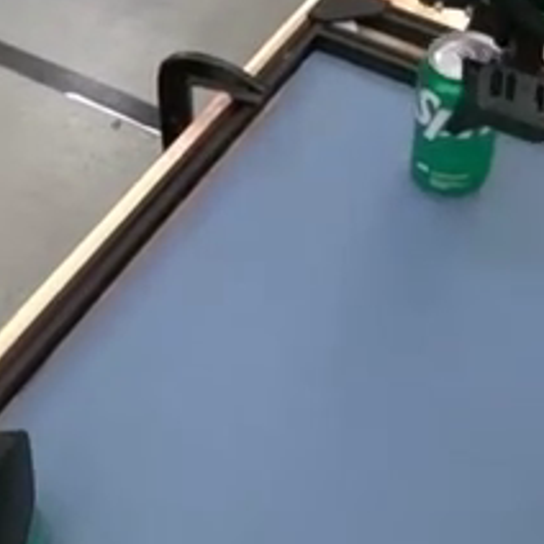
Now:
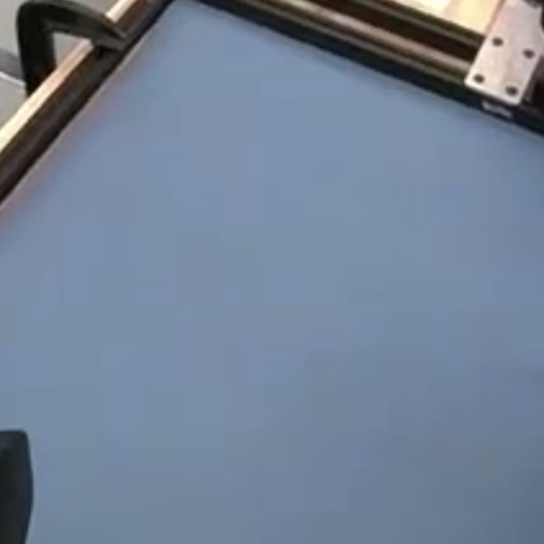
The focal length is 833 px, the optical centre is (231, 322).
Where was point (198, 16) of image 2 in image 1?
[335, 71]
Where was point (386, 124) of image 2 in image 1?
[524, 181]
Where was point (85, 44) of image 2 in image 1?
[223, 98]
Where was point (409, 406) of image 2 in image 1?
out of view
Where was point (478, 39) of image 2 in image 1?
out of view
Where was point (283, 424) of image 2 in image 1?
[414, 485]
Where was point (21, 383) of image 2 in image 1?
[154, 430]
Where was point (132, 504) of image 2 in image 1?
out of view
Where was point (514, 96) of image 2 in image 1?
out of view
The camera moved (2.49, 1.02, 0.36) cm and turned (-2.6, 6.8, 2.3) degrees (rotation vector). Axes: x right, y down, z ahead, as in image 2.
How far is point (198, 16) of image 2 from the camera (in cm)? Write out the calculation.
In image 1: (335, 71)
Lens distortion: small
Corrected for the turn = (335, 71) rotated by (2.6, -6.8, -2.3) degrees = (225, 29)
Parallax in x = 225 − 198 = 27 px
Pixels from centre = 225 − 231 = -6 px
Depth = (focal length × move right − pixels from centre × move ahead) / parallax = (833 × 2.49 − (-6) × 0.36) / 27 = (2074.17 − (-2.16)) / 27 = 2076.33 / 27 = 76.9 cm
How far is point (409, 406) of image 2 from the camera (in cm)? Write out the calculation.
In image 1: out of view, so can't triangulate
Estimated depth ≈ 58.7 cm
